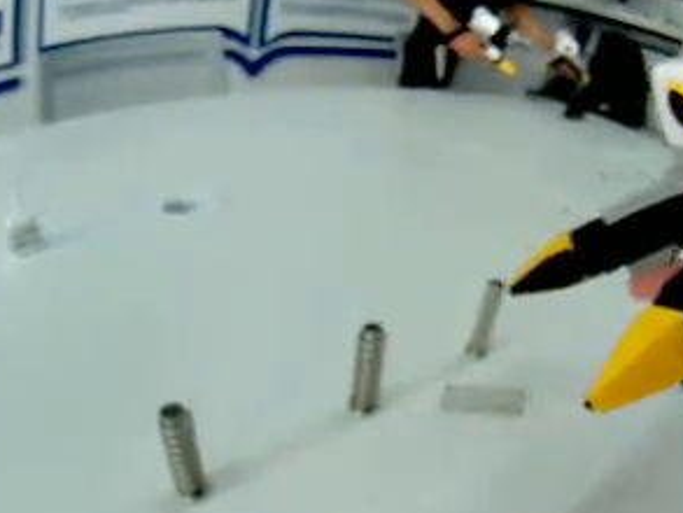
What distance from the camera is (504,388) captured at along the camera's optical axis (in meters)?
0.285

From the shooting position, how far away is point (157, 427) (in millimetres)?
256

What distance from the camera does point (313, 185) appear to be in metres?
0.590

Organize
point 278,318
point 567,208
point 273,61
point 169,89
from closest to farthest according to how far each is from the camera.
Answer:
1. point 278,318
2. point 567,208
3. point 169,89
4. point 273,61

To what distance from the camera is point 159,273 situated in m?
0.395

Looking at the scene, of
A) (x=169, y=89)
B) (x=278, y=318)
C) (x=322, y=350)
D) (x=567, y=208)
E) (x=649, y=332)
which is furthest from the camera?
(x=169, y=89)

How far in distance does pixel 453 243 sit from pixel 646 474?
299 millimetres

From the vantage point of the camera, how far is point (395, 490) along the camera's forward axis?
9.08 inches

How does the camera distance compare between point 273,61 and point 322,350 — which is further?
point 273,61

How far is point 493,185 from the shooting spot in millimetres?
674

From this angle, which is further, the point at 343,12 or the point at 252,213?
the point at 343,12

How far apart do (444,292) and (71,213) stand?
0.406 metres

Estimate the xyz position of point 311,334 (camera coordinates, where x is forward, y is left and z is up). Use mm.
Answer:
(341, 21, -54)

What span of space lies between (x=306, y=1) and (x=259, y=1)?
0.809ft

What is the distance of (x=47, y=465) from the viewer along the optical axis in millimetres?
222

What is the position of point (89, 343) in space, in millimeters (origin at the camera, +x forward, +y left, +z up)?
(313, 179, -53)

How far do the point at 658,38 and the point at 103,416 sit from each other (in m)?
2.733

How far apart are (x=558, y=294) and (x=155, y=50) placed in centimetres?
93.8

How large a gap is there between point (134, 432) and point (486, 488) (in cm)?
19.9

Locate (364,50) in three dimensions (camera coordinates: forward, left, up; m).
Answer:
(2.520, -0.089, 1.120)

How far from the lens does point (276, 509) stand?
0.217 m

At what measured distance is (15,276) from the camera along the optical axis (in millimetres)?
378

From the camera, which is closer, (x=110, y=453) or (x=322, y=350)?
(x=110, y=453)
